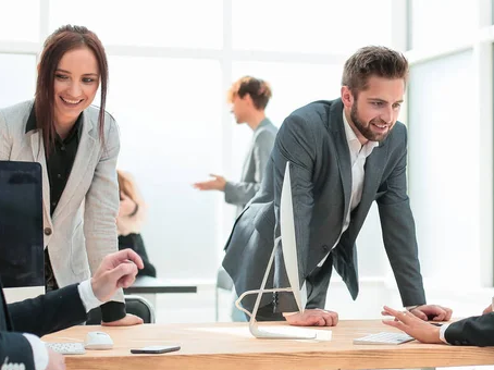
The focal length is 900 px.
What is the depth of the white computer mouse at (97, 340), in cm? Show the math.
Edges: (84, 341), (113, 341)
Actual size ≈ 7.0 cm
Size in the image = 113 − 84 = 29 px
Distance = focal length × actual size / size in the image = 900 × 7.0 / 29 = 217.2 cm
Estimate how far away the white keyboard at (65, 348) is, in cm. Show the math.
Edges: (46, 346), (84, 345)
Actual size ≈ 8.9 cm
Size in the image = √((84 − 46)² + (346 − 345)²) = 38 px
Distance = focal length × actual size / size in the image = 900 × 8.9 / 38 = 210.8 cm
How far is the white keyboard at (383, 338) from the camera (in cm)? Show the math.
Edges: (353, 340), (414, 339)
Actual size ≈ 15.9 cm
Size in the image = √((414 − 353)² + (340 − 339)²) = 61 px
Distance = focal length × actual size / size in the image = 900 × 15.9 / 61 = 234.6 cm
